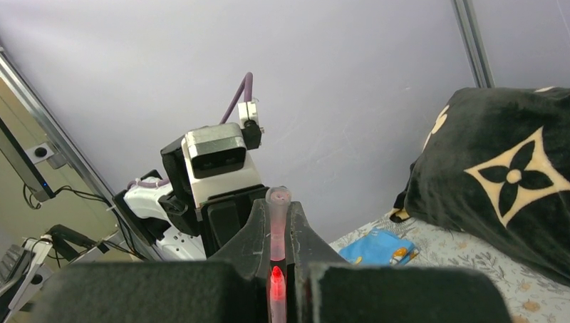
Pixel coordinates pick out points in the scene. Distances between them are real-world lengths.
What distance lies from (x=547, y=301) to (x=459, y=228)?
18.8cm

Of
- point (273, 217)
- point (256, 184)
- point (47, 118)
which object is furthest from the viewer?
point (47, 118)

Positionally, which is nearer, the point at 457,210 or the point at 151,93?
the point at 457,210

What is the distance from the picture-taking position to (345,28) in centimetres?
76.0

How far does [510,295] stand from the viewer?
0.495m

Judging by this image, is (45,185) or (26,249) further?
(26,249)

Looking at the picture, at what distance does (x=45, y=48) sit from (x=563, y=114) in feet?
3.230

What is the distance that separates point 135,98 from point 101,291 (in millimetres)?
802

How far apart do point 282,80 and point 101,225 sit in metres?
1.438

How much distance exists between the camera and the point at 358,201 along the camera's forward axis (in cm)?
89.0

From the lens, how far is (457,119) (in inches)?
24.12

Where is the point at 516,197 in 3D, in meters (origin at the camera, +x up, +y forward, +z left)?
(-0.054, 0.463, -0.351)

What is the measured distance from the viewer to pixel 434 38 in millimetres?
795

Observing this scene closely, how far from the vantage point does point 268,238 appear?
9.5 cm

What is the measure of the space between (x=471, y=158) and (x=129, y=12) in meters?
0.766

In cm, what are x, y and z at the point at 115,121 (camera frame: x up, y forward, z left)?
(9.7, 74.6, 41.3)

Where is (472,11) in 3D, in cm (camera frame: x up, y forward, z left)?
(36.9, 76.6, -46.2)

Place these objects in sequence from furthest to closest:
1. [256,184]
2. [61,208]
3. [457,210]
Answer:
[61,208]
[457,210]
[256,184]

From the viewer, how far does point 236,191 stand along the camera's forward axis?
10.01 inches

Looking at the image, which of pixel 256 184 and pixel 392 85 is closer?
pixel 256 184

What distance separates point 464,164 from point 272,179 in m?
0.459

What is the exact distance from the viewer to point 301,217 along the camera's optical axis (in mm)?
116

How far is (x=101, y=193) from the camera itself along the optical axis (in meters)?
0.772
